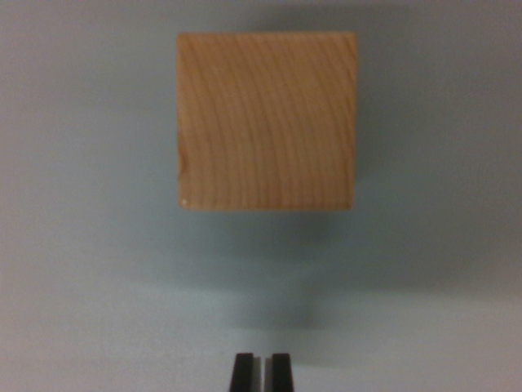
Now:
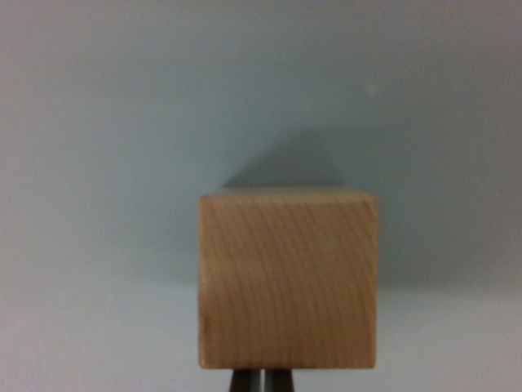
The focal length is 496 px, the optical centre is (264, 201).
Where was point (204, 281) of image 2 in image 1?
moved
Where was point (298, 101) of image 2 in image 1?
out of view
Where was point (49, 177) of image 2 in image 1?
out of view
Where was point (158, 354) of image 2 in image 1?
[137, 143]
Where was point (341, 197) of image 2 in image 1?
moved
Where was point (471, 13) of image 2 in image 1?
out of view
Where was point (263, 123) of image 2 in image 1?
out of view
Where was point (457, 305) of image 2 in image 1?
[439, 88]
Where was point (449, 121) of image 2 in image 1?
out of view
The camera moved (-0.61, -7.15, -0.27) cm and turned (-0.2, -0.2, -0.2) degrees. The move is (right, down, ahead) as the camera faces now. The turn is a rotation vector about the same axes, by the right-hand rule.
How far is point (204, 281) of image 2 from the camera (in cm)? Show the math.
In image 1: it moved, so can't triangulate
Depth by eye ≈ 11.5 cm
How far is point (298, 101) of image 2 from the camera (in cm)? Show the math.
In image 1: out of view, so can't triangulate
Depth by eye ≈ 16.1 cm
